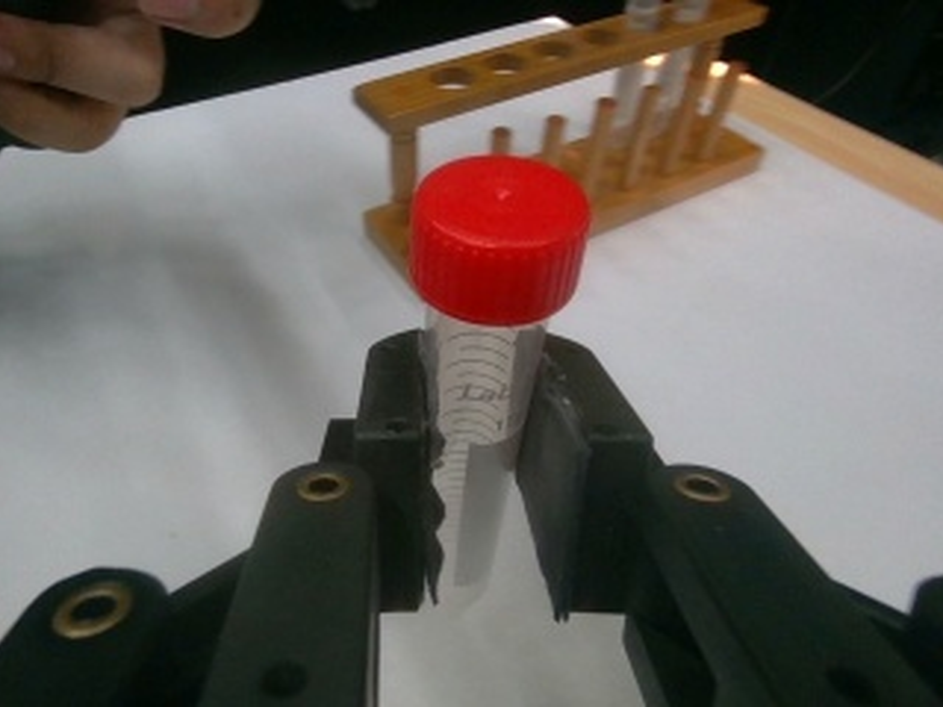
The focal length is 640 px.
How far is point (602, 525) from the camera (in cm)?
7.6
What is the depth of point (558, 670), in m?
0.202
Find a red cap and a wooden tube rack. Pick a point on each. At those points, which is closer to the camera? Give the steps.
Red cap: pixel (502, 210), depth ≈ 6.2 cm
Wooden tube rack: pixel (640, 169), depth ≈ 36.5 cm
Compare the depths: 6.2 < 36.5
Closer to the camera: red cap
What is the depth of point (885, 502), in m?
0.239
